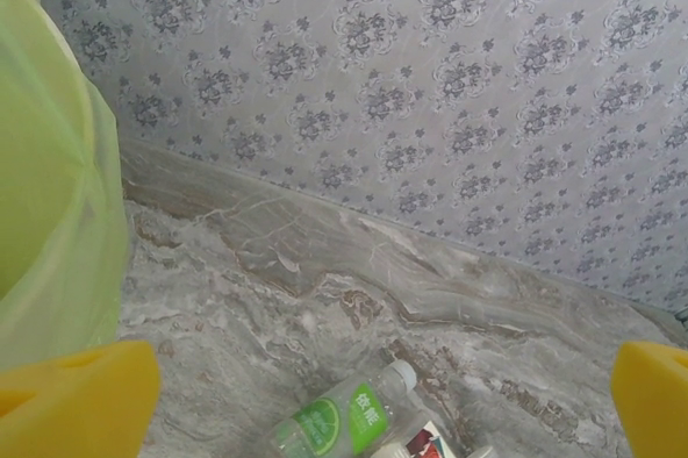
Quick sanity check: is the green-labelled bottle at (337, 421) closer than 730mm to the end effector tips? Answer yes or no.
yes

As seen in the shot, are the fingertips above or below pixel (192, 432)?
above

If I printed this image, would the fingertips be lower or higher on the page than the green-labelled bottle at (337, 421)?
higher

